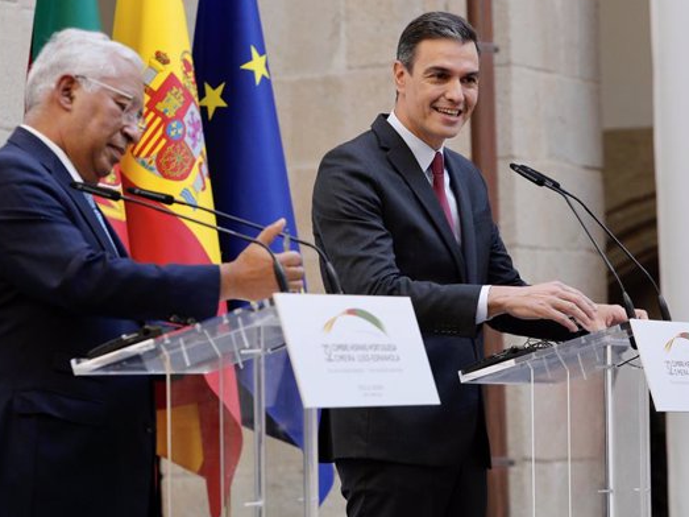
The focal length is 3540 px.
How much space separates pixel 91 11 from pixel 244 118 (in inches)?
33.4

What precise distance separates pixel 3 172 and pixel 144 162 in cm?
391

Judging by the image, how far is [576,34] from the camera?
13239 millimetres

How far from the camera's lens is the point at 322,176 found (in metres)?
7.63

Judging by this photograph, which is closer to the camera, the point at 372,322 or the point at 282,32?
the point at 372,322

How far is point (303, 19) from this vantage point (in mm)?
12434

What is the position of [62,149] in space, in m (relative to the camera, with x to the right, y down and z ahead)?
(-0.53, -0.21, 6.68)

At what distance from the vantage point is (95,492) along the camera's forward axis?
642 centimetres

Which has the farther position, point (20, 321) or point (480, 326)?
point (480, 326)

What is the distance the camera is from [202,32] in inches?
440

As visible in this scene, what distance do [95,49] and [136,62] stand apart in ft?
0.35

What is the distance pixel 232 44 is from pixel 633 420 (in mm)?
4082

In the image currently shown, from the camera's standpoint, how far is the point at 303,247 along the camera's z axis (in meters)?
11.7

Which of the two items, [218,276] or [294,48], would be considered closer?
[218,276]

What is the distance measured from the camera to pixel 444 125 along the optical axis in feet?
25.1

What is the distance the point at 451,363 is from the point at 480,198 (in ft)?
1.97

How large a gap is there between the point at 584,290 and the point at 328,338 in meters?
7.39

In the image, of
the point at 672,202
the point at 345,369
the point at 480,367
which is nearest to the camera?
the point at 345,369

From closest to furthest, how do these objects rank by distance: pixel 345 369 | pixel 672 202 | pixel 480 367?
1. pixel 345 369
2. pixel 480 367
3. pixel 672 202

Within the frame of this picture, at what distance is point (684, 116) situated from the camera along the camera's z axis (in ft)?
35.4

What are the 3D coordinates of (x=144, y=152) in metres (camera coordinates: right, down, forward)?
(-0.58, -0.31, 10.32)

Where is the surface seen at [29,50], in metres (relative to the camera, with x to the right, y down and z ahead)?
(-0.90, -0.59, 10.10)

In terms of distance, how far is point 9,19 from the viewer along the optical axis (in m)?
10.0
